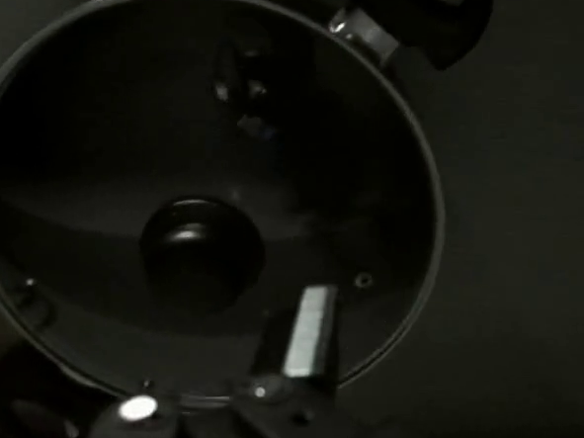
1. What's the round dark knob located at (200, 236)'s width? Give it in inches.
2
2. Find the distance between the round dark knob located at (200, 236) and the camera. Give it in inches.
13
